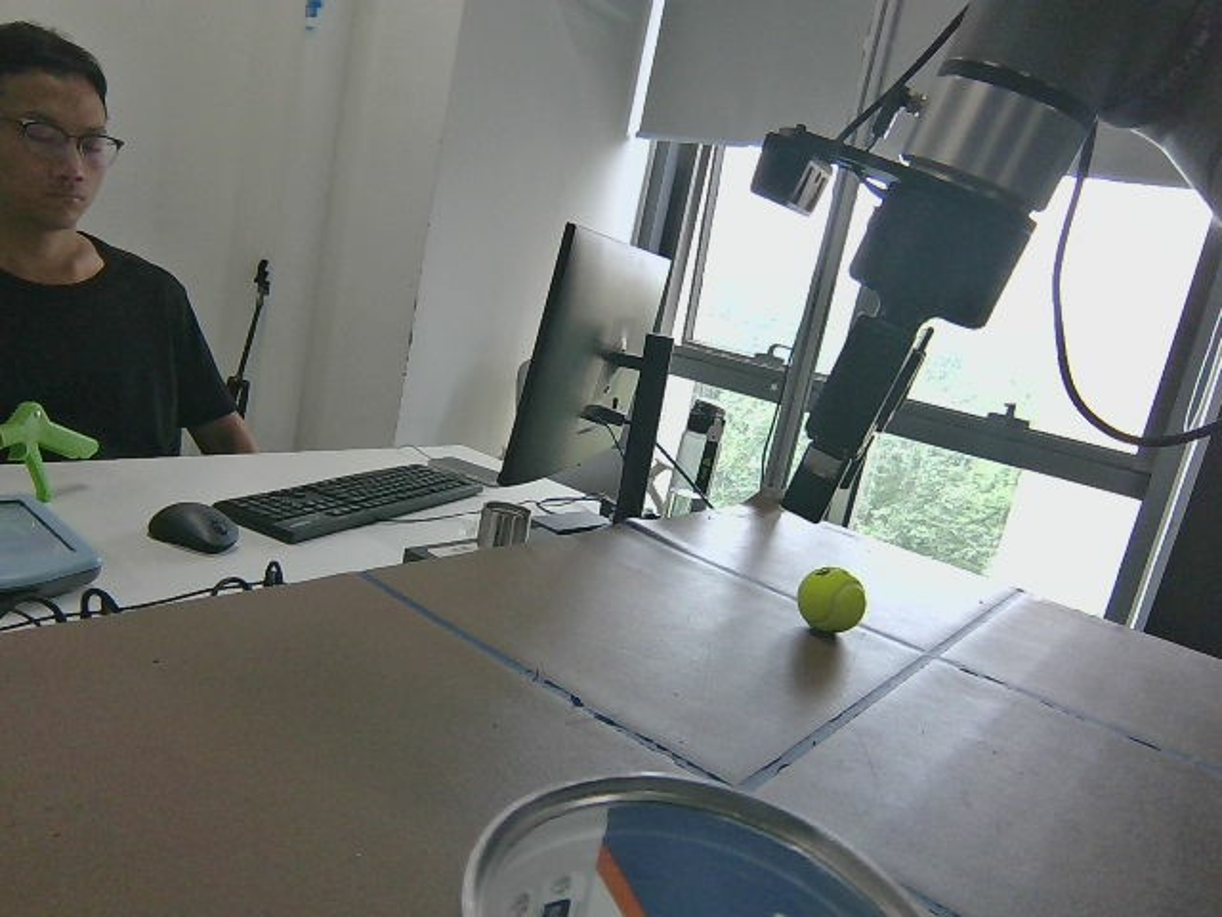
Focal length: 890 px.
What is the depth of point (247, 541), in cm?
108.6
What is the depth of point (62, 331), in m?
1.335
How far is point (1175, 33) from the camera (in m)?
0.370
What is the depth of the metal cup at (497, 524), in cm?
100.1
